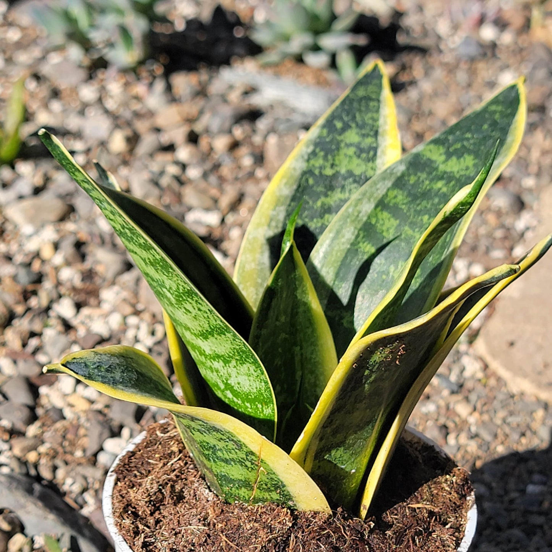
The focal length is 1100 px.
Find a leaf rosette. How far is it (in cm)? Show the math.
Position in the image: (314, 301)
Edge pixels: (186, 444), (519, 80)
Size in the image = sqrt((519 - 186)^2 + (444 - 80)^2) = 493 px
Actual size: about 13.1 cm
Distance from the camera = focal length * actual size / size in the image = 1100 * 13.1 / 493 = 29.2 cm
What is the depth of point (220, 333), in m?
0.272
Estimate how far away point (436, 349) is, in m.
0.289
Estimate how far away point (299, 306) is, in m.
0.280
